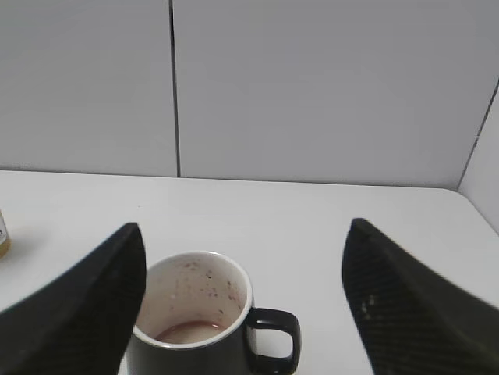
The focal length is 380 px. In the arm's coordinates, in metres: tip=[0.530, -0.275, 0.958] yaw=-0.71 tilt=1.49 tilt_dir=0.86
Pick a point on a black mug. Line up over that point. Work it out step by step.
Black mug: pixel (198, 320)
Where the gripper would land: below the picture
Error right in the picture ≈ -0.038 m
Error up in the picture ≈ 0.123 m
Picture right, in the arm's axes = (cos(yaw), sin(yaw)) = (cos(-0.71), sin(-0.71)) = (0.758, -0.652)
Picture up, in the arm's axes = (-sin(yaw), cos(yaw)) = (0.652, 0.758)
Move = error right × picture right + error up × picture up = -0.038 × (0.758, -0.652) + 0.123 × (0.652, 0.758) = (0.051, 0.118) m
Target = tip + move = (0.530, -0.275) + (0.051, 0.118) = (0.581, -0.157) m
Distance to move = √(0.051² + 0.118²) = 0.129 m
Already lined up (within 0.02 m)? 0.129 ≥ 0.02, so no
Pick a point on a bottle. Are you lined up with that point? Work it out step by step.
Bottle: pixel (4, 236)
Where the gripper would land: below the picture
Error right in the picture ≈ -0.236 m
Error up in the picture ≈ 0.214 m
Picture right, in the arm's axes = (cos(yaw), sin(yaw)) = (cos(-0.71), sin(-0.71)) = (0.758, -0.652)
Picture up, in the arm's axes = (-sin(yaw), cos(yaw)) = (0.652, 0.758)
Move = error right × picture right + error up × picture up = -0.236 × (0.758, -0.652) + 0.214 × (0.652, 0.758) = (-0.039, 0.316) m
Target = tip + move = (0.530, -0.275) + (-0.039, 0.316) = (0.491, 0.041) m
Distance to move = √((-0.039)² + 0.316²) = 0.318 m
Lined up (within 0.02 m)? 0.318 ≥ 0.02, so no
